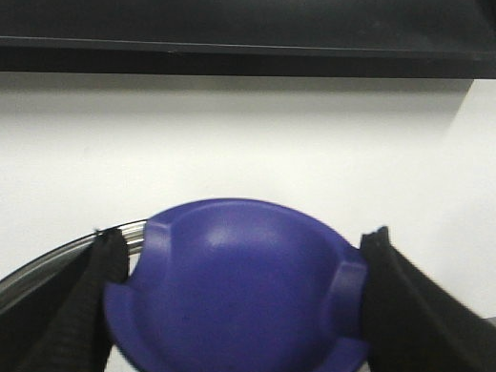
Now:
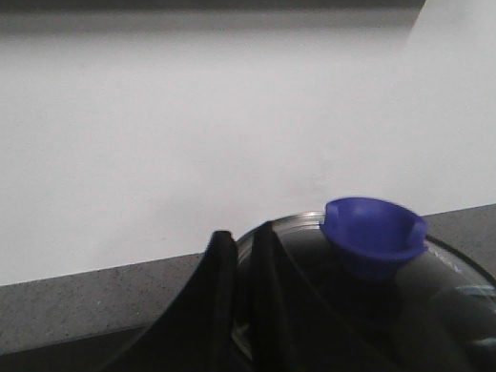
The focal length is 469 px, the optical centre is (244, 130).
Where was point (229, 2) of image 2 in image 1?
[254, 84]
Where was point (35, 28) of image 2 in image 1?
[36, 109]
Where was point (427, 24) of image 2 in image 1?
[473, 112]
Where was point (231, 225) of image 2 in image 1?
hidden
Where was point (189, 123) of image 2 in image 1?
hidden
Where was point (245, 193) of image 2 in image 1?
hidden
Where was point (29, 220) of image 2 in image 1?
hidden
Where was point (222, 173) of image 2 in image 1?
hidden
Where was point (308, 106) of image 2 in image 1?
[336, 198]
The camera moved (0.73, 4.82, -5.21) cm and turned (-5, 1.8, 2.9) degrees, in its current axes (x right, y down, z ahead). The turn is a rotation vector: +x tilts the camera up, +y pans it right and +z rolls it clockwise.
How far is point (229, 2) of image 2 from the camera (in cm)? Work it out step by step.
In image 1: (254, 84)
Lens distortion: small
Without the rotation = (254, 84) rotated by (5, -1.8, -2.9) degrees = (236, 42)
Shift in y = 42 − 2 = 40 px
Pixels from centre = 42 − 130 = -88 px
Depth = (focal length × move down − pixels from centre × move ahead) / shift = (469 × 4.82 − (-88) × (-5.21)) / 40 = (2260.58 − 458.48) / 40 = 1802.1 / 40 = 45.1 cm
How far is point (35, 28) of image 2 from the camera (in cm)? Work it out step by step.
In image 1: (36, 109)
Lens distortion: small
Without the rotation = (36, 109) rotated by (5, -1.8, -2.9) degrees = (15, 78)
Shift in y = 78 − 28 = 50 px
Pixels from centre = 78 − 130 = -52 px
Depth = (focal length × move down − pixels from centre × move ahead) / shift = (469 × 4.82 − (-52) × (-5.21)) / 50 = (2260.58 − 270.92) / 50 = 1989.66 / 50 = 39.8 cm
